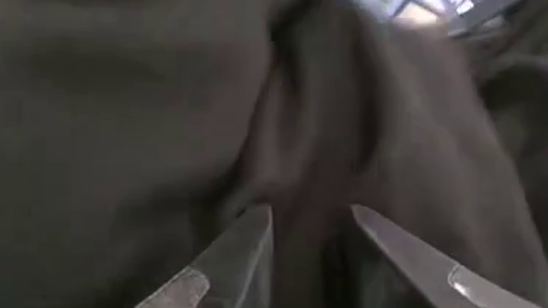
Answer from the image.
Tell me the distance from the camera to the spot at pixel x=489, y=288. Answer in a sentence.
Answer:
The camera is 6.8cm from the spot at pixel x=489, y=288.
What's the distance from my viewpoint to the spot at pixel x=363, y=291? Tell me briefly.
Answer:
Maybe 9.2cm.
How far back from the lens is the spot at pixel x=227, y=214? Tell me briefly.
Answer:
Approximately 11.7cm.
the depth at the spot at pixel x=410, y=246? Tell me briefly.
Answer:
8.3cm.
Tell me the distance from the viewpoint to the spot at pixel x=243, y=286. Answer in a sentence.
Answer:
It's about 6.8cm away.
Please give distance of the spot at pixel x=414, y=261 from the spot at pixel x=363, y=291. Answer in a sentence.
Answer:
My estimate is 1.9cm.
